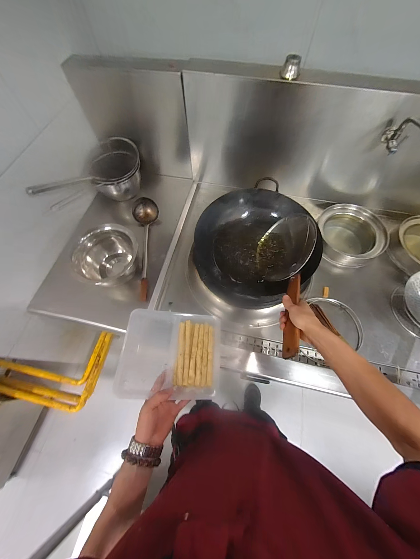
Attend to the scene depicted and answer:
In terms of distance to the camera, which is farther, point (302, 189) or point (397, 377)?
point (302, 189)

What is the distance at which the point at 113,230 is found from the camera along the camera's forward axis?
0.76 metres

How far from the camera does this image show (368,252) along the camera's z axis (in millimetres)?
919

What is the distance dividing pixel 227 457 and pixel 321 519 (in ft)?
0.60

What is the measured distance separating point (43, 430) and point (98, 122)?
1817 millimetres

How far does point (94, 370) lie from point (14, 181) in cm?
93.8

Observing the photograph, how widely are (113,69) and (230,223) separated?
1001 millimetres

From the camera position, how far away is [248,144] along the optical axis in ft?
3.95

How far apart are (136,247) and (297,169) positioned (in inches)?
38.74

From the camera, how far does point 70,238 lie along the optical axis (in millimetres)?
985

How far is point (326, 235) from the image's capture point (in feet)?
3.54

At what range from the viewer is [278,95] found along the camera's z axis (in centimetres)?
107.0

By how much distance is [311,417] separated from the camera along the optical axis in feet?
4.28

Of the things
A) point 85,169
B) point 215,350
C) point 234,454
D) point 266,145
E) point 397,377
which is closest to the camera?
point 234,454

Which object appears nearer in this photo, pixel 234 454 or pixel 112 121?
pixel 234 454

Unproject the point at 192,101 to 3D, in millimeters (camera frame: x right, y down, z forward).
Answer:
(-95, -990, 1138)

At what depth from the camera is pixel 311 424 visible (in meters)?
1.29

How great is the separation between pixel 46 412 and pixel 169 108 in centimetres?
197.6

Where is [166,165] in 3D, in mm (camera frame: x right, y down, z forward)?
(-273, -711, 1270)

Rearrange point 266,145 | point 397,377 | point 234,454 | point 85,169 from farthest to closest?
1. point 266,145
2. point 85,169
3. point 397,377
4. point 234,454

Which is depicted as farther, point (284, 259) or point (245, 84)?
point (245, 84)

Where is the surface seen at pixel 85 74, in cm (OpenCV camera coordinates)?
(-58.2, -96.0, 95.5)

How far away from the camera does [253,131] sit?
1180 millimetres
